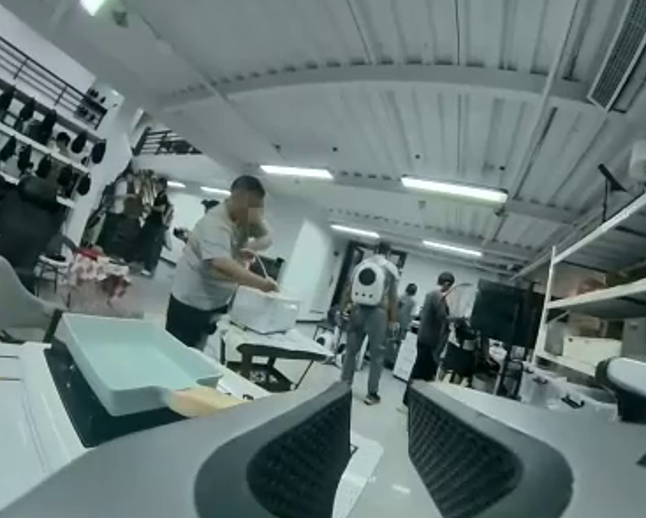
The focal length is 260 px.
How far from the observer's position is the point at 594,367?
0.877m

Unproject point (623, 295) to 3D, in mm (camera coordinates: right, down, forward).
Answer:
(1413, 195, 772)

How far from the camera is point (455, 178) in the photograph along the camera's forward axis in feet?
10.208

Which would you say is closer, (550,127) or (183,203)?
(550,127)

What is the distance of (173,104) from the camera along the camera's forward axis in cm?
316.7

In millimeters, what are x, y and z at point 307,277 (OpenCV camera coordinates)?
(-306, 352, 5107)

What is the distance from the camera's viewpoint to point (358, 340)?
276.7cm

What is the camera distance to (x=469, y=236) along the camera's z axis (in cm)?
419.7

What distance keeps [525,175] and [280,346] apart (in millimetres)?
3053

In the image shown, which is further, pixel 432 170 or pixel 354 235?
pixel 354 235

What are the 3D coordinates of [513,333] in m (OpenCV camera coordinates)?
(2.151, 0.902, 2.516)

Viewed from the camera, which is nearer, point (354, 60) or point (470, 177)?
point (354, 60)

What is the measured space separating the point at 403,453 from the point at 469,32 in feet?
10.412

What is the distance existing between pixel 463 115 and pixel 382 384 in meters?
3.334

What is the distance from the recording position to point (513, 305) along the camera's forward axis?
258.9 centimetres

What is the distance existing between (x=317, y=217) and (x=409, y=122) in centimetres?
289.1

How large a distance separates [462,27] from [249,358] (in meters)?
2.460

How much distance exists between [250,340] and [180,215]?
478.5 cm

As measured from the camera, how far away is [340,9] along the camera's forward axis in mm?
1472

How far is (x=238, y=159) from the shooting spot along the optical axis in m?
4.627

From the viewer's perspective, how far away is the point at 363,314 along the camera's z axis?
2.724 meters

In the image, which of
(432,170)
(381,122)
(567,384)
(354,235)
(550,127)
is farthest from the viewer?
(354,235)

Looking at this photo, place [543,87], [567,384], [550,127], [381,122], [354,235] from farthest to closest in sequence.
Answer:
[354,235], [381,122], [550,127], [543,87], [567,384]
